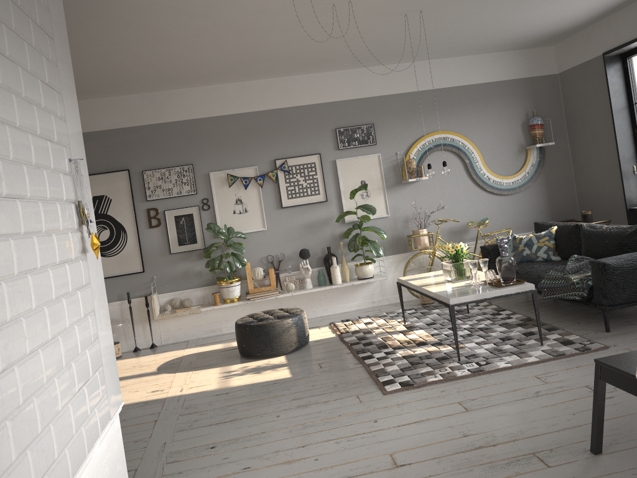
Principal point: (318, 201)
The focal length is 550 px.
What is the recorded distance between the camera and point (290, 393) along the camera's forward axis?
4166 mm

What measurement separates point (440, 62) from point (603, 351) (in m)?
4.25

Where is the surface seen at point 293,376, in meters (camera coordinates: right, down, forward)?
(-0.21, 1.45, 4.58)

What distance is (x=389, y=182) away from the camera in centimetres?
700

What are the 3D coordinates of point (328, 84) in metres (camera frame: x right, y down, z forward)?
(0.12, -1.46, 6.91)

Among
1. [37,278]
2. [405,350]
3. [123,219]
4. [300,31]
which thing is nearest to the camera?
[37,278]

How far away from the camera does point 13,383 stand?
1.52 m

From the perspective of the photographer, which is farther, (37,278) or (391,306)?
(391,306)

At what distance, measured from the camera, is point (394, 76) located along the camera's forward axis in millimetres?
7038

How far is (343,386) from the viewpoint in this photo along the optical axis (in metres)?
4.16

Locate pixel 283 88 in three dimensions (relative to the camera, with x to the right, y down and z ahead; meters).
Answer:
(-0.44, -1.41, 6.83)

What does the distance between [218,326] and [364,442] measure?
379 cm

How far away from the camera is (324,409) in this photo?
374 centimetres

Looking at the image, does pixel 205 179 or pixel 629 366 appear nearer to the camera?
pixel 629 366

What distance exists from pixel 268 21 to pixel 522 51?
13.4 feet

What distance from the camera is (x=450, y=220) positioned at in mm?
7099

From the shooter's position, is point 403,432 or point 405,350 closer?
point 403,432

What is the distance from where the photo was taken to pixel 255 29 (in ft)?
16.0

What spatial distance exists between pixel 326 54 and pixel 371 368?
3413 mm

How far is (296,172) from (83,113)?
260 centimetres

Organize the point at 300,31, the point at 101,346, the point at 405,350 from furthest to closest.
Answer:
the point at 300,31
the point at 405,350
the point at 101,346

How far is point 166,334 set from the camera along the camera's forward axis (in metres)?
6.57

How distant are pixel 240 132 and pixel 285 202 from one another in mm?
1019
